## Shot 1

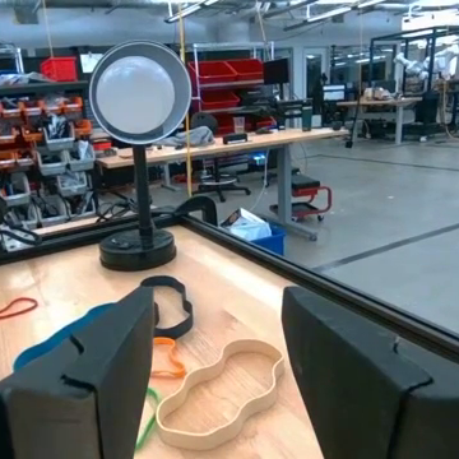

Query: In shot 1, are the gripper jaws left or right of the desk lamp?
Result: right
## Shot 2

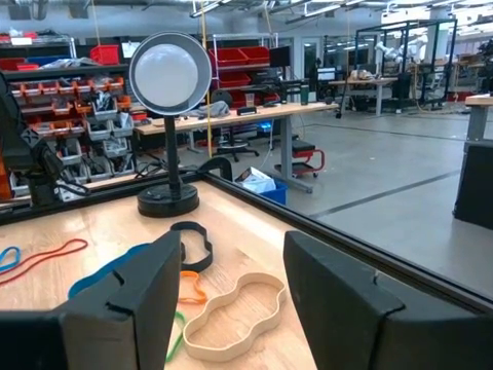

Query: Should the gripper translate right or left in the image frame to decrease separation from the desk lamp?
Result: left
